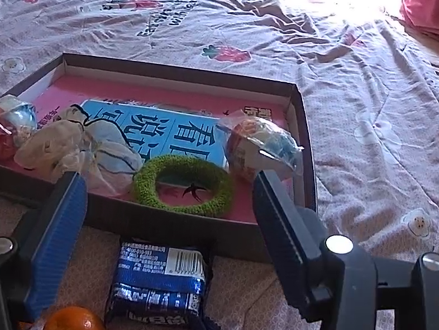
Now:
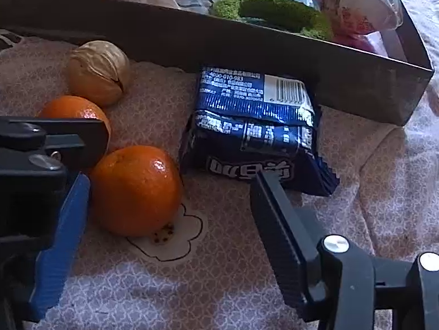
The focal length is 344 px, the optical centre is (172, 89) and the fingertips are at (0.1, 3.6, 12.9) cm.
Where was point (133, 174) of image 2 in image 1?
out of view
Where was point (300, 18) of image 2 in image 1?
[209, 179]
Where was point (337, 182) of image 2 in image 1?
[219, 328]
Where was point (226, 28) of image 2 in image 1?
[141, 210]
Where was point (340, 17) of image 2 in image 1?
[246, 174]
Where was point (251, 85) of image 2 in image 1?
[157, 258]
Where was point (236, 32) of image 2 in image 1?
[149, 212]
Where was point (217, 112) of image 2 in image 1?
[129, 284]
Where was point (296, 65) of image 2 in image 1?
[197, 234]
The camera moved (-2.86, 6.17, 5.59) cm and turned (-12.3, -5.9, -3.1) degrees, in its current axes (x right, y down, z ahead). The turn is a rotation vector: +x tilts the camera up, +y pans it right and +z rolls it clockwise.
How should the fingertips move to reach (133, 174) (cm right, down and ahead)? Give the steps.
Same point in image 1: out of view, so can't triangulate
Estimated depth ≈ 12.0 cm
Right of the camera = (x - centre x) · depth / focal length = (133 - 172) · 12.0 / 344 = -1.4 cm
Down from the camera = (y - centre y) · depth / focal length = (174 - 89) · 12.0 / 344 = 3.0 cm
From the fingertips = (right, down, depth) - fingertips = (-1.4, 3.0, 12.0) - (0.1, 3.6, 12.9) = (-1.5, -0.6, -0.9) cm
Is that point where the fingertips would close? yes
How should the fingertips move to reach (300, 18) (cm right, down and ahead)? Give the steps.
Same point in image 1: (209, 179)
Lens distortion: too large to triangulate
Estimated depth ≈ 21.2 cm
Right of the camera ≈ 8.5 cm
Down from the camera ≈ -4.7 cm
From the fingertips = (right, down, depth) - fingertips = (8.5, -4.7, 21.2) - (0.1, 3.6, 12.9) = (8.4, -8.3, 8.3) cm
Is that point where the fingertips would close? no
